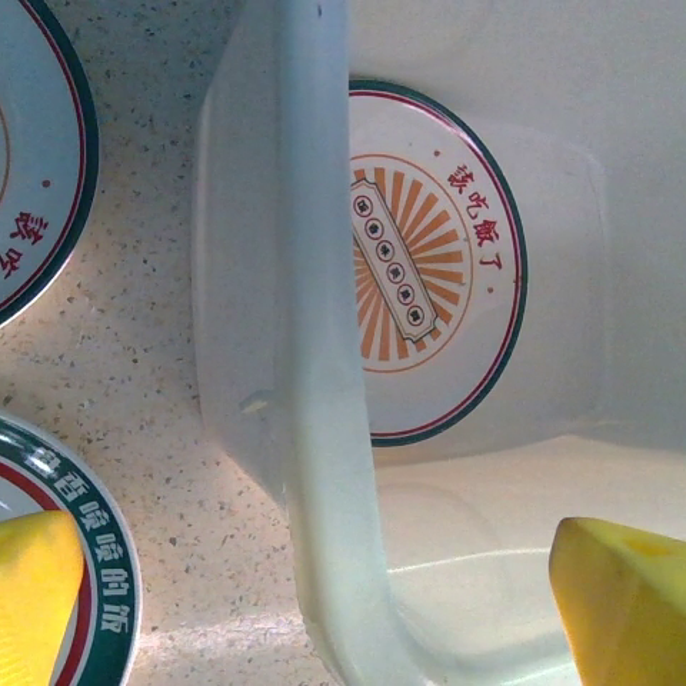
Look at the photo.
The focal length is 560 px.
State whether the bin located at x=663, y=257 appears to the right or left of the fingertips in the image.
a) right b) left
a

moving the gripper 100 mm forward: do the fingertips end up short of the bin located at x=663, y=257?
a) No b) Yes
b

